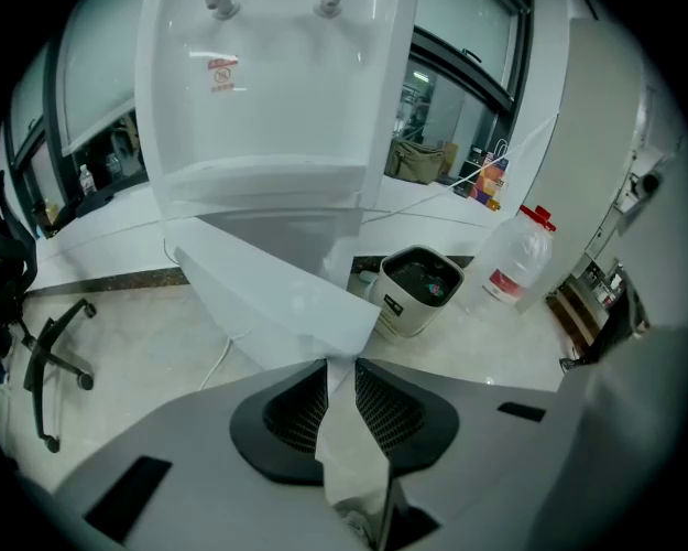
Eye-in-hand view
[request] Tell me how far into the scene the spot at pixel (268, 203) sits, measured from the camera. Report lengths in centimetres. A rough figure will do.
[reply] The camera is 18 cm from the spot at pixel (268, 203).
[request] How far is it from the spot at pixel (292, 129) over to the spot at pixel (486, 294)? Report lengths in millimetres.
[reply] They're about 786 mm apart.
